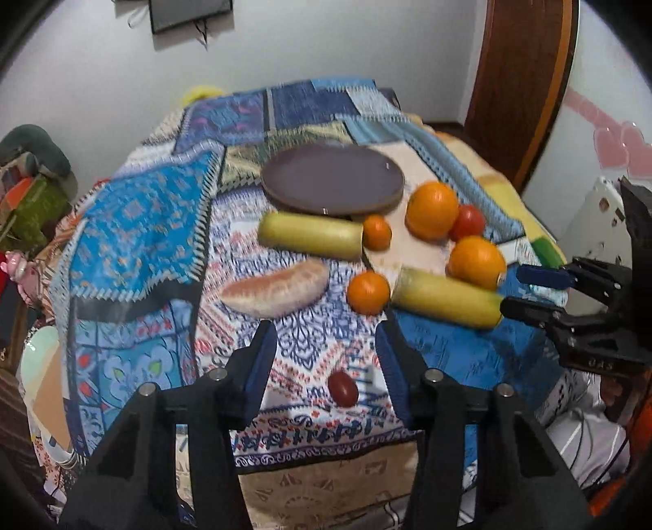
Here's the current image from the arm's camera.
Taking depth into account, the spot at pixel (x=437, y=165) and the spot at pixel (x=221, y=332) are 15.8 inches apart.
As far as I can tell, the spot at pixel (x=183, y=228) is 10.8 inches from the camera.
The estimated depth of the dark plate located at (x=332, y=182) from the camera is 13.0 inches.
Of the patterned cloth located at (x=135, y=228) and the little red tomato located at (x=343, y=388), the lower depth value goes to the little red tomato.
The z-distance from the camera to the spot at pixel (x=139, y=299) is 8.6 inches.
